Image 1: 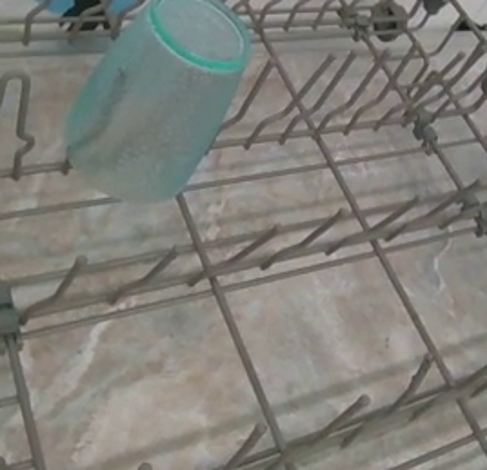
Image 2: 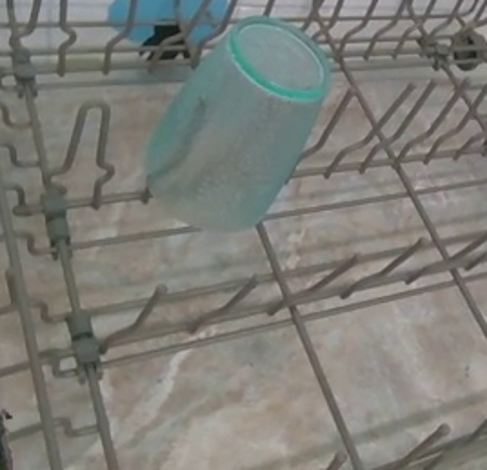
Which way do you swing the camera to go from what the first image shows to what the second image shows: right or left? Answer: left
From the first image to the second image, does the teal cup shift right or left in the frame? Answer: right
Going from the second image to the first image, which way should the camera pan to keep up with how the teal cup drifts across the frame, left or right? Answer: left
